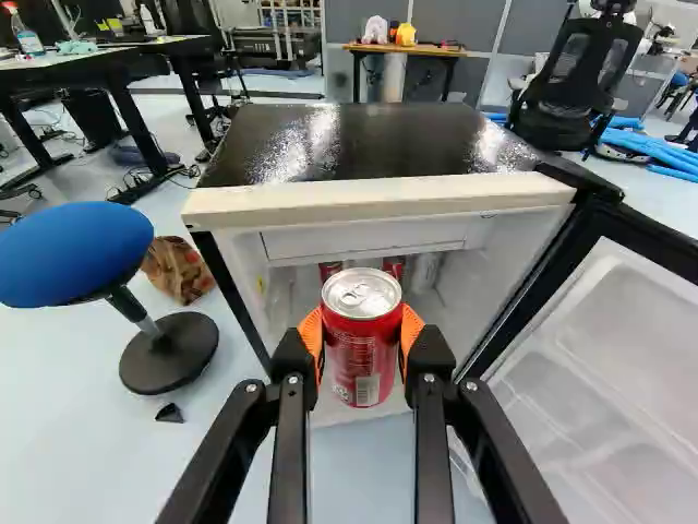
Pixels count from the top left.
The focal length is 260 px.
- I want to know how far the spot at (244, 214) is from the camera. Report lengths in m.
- The depth is 0.254 metres.
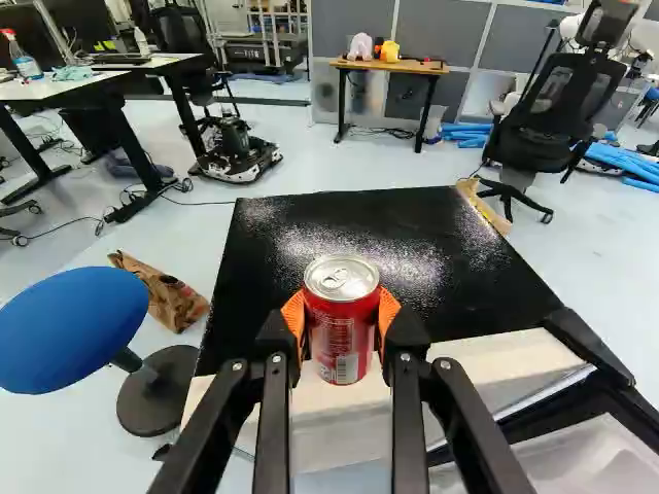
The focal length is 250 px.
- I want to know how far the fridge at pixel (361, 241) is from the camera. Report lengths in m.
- The depth is 0.409 metres.
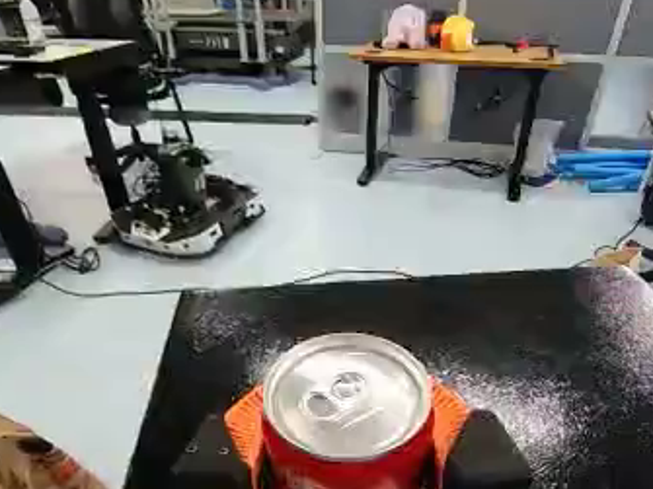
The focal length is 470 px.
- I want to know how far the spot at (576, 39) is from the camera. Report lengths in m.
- The depth is 2.760 metres.
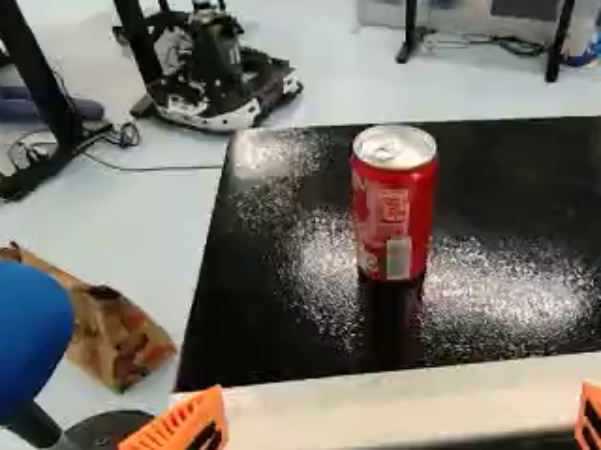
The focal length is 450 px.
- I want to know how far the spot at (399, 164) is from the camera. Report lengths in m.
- The depth is 0.282 metres.
